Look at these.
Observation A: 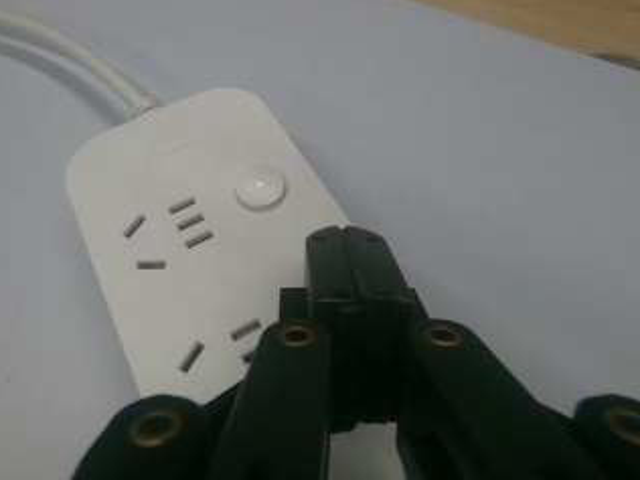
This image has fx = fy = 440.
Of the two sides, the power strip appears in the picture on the left.
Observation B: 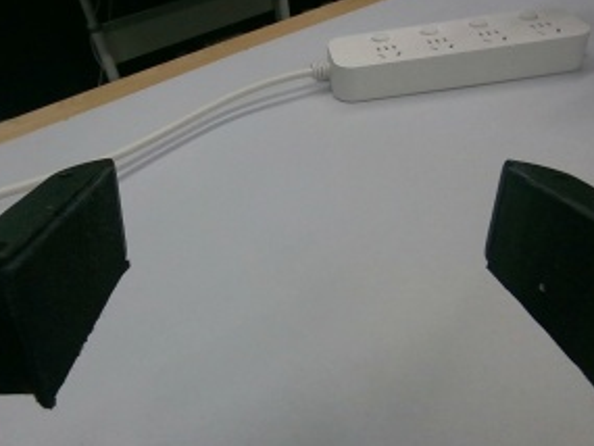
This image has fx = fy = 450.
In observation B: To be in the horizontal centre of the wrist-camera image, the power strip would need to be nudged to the left.
